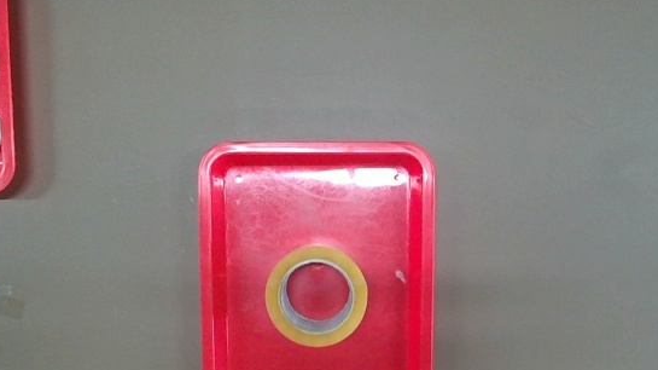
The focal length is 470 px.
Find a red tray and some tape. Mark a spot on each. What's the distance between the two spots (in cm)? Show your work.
Red tray: pixel (359, 200), depth ≈ 55.2 cm
Tape: pixel (310, 333), depth ≈ 51.3 cm
Difference across the image ≈ 15.9 cm
Depth difference = 55.2 − 51.3 = 3.9 cm
Straight-line distance = √(difference across the image² + depth difference²) = √(15.9² + 3.9²) = 16.4 cm
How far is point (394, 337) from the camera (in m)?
0.564
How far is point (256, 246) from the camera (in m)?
0.557
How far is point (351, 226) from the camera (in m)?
0.555
